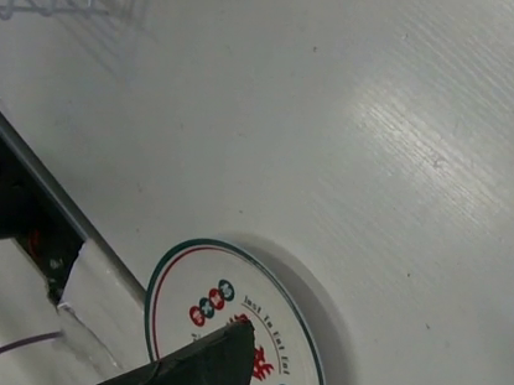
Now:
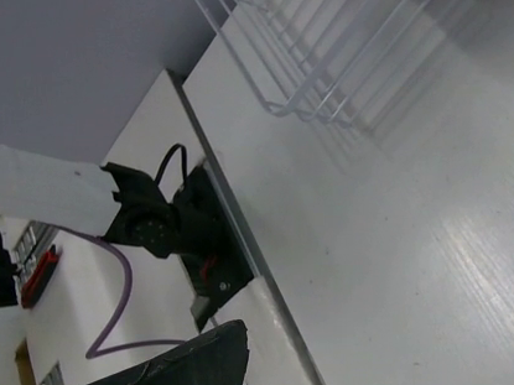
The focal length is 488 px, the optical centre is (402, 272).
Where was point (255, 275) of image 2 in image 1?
[84, 240]
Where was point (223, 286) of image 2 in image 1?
[54, 263]
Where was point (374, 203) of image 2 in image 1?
[163, 110]
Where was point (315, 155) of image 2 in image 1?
[85, 67]
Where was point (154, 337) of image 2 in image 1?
[26, 337]
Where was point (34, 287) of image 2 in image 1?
out of view
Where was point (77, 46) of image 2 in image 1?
out of view
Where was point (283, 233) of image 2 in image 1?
[91, 180]
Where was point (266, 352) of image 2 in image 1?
[124, 325]
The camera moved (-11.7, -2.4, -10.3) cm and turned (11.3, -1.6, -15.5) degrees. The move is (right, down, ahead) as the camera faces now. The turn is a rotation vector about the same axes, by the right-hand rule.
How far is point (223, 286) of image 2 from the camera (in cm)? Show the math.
Same point in image 1: (54, 263)
Lens distortion: too large to triangulate
Estimated depth ≈ 61.4 cm
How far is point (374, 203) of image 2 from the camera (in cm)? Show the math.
Same point in image 1: (163, 110)
Lens distortion: small
Corrected for the turn = (163, 110) rotated by (-11.3, 1.6, 15.5) degrees = (228, 160)
Parallax in x = 228 - 374 = -146 px
Pixels from centre = 228 - 402 = -174 px
Depth = (focal length · move right - pixels from centre · move ahead) / parallax = (488 · (-11.7) - (-174) · (-10.3)) / (-146) = (-5709.6 - 1792.2) / (-146) = -7501.8 / (-146) = 51.4 cm
